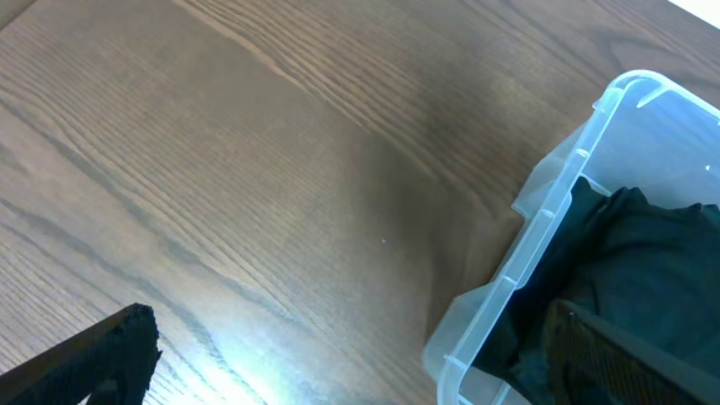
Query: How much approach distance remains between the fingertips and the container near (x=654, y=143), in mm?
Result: 228 millimeters
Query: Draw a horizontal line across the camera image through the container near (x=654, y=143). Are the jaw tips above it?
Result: no
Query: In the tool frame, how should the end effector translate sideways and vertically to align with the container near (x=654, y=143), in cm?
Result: right: 24.8 centimeters; down: 4.2 centimeters
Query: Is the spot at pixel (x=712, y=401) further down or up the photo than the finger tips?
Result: down
